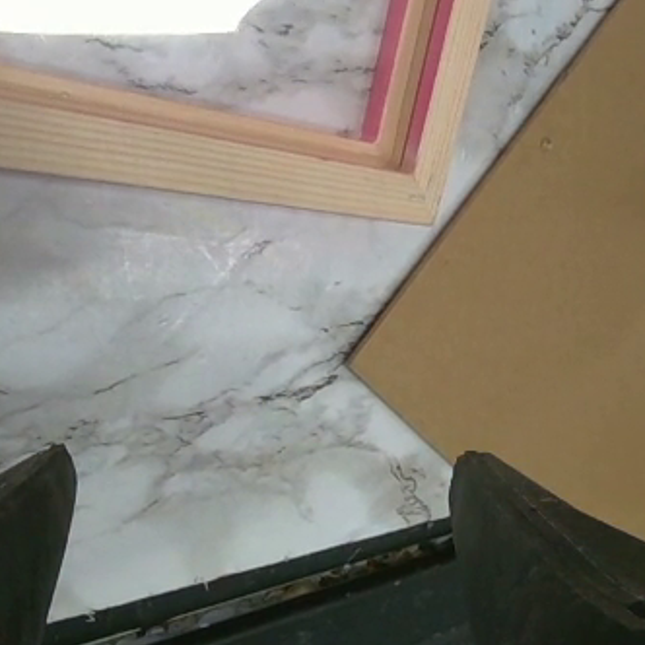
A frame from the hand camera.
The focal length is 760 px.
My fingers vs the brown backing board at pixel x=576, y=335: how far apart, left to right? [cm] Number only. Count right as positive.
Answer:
12.5
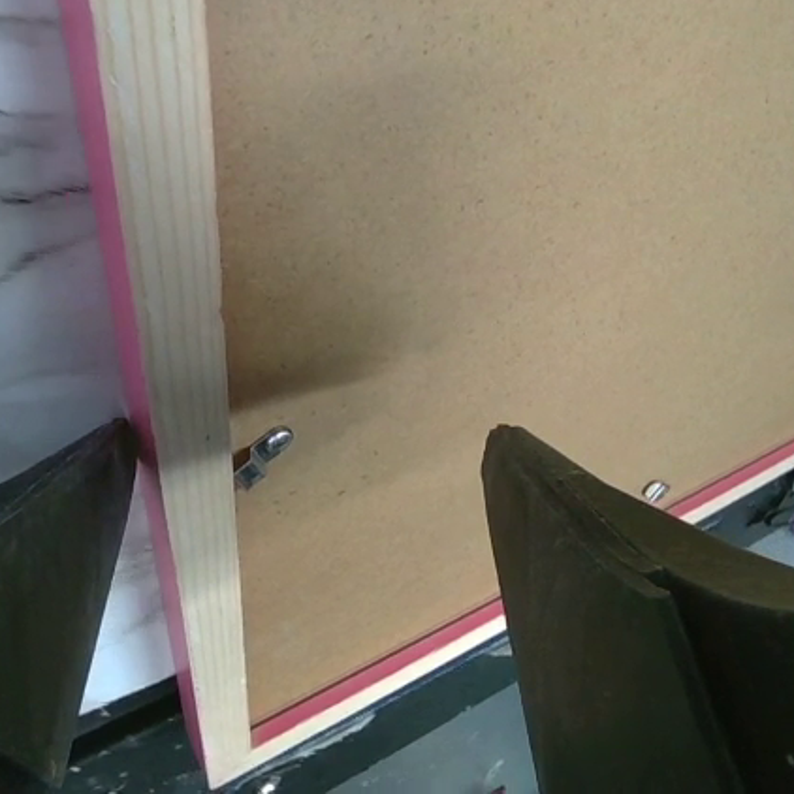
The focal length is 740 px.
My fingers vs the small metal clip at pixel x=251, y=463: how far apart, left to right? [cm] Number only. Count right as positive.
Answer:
-1.5
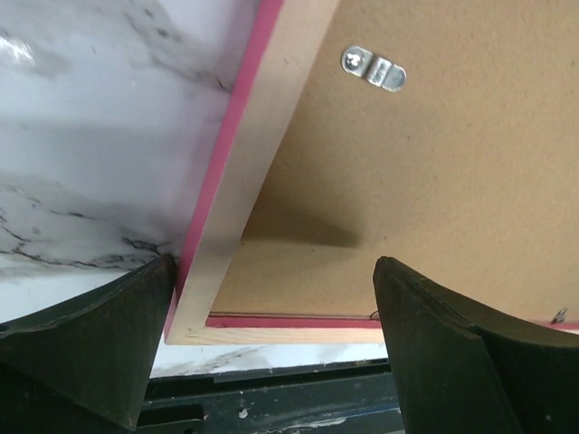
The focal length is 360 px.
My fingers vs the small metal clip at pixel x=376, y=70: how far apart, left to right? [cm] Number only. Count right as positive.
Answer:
3.5
